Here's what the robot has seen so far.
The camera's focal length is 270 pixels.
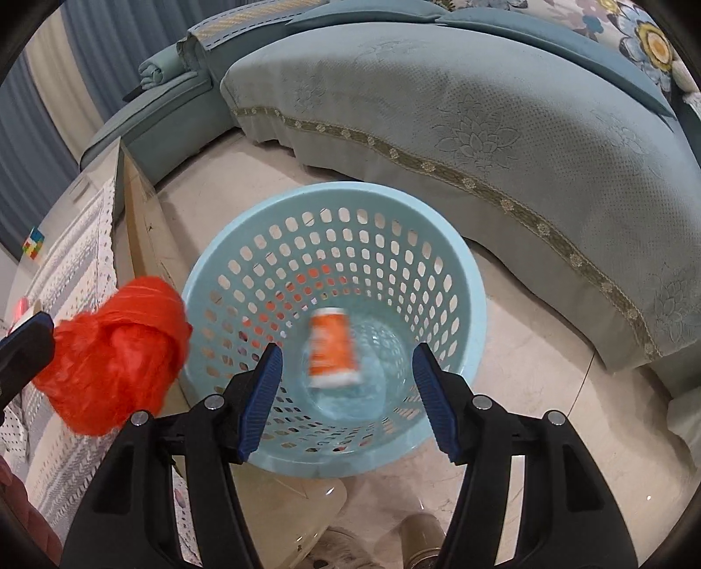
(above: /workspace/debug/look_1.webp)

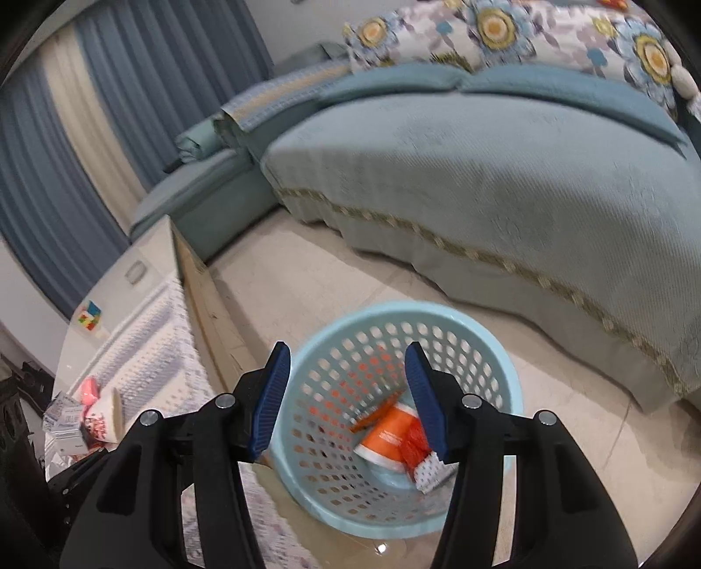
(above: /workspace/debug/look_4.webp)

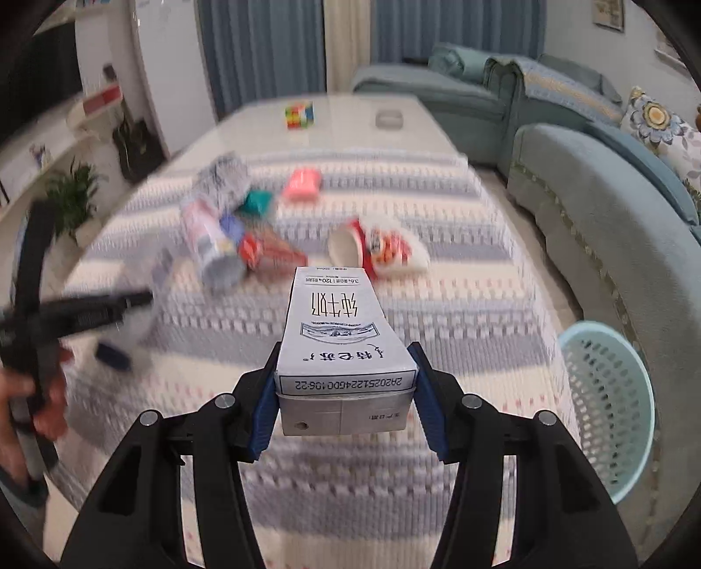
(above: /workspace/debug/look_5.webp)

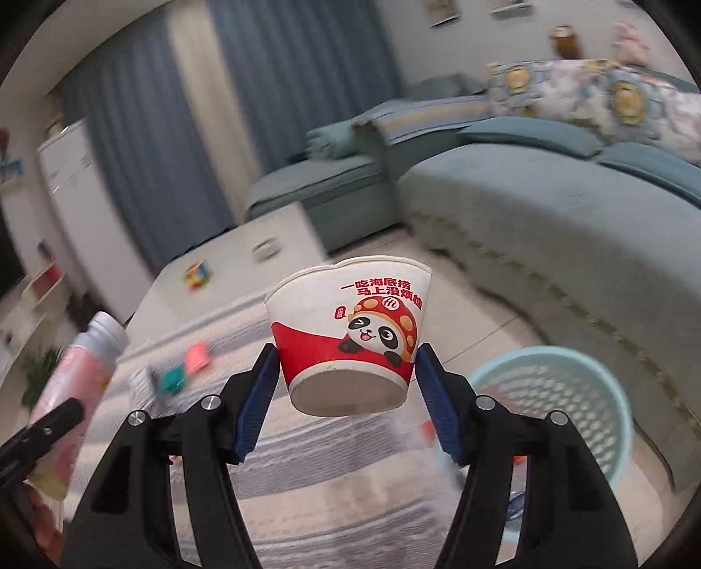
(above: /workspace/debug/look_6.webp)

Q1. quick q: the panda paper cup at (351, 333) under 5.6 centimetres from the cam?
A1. no

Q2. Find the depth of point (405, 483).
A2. 18.4 centimetres

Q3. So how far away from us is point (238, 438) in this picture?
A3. 6.1 centimetres

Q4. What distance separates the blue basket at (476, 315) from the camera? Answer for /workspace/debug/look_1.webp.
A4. 18.1 centimetres

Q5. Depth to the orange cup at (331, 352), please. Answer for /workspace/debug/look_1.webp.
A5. 38.3 centimetres

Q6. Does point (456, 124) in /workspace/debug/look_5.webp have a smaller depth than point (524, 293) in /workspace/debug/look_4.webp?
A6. no

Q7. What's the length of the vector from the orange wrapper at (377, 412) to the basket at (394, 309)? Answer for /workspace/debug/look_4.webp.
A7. 21.4 centimetres

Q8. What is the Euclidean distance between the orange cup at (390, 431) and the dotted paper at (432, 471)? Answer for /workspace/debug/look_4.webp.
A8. 10.2 centimetres

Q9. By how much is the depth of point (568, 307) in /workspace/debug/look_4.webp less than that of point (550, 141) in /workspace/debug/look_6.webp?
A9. 23.0 centimetres

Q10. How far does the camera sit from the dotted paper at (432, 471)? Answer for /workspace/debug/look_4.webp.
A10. 32.6 centimetres

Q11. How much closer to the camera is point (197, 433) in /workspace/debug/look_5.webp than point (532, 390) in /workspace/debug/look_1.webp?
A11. 36.0 centimetres

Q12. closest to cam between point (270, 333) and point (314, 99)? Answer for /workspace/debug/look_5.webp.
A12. point (270, 333)

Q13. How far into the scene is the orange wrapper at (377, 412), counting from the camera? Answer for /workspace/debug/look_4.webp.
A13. 42.5 centimetres

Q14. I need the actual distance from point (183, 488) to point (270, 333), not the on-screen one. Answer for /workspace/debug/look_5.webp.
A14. 15.3 centimetres

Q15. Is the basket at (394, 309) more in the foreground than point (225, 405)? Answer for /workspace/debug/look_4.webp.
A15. no

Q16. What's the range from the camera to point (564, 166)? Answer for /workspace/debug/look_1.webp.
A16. 26.6 centimetres

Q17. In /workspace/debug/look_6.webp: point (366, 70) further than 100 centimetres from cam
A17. yes

